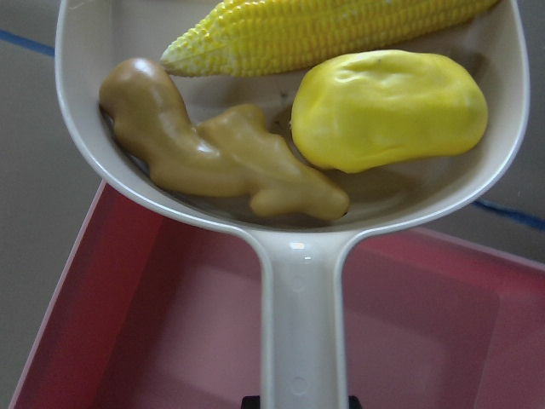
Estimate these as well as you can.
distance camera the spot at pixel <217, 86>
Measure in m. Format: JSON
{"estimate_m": 0.210}
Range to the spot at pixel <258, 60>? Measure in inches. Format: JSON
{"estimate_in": 7.4}
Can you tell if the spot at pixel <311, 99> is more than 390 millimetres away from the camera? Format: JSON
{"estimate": false}
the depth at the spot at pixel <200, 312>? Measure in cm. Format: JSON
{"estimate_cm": 34.5}
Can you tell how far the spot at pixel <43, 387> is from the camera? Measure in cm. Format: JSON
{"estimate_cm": 26.4}
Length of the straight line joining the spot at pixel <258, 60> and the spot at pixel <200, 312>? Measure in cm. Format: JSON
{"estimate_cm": 23.2}
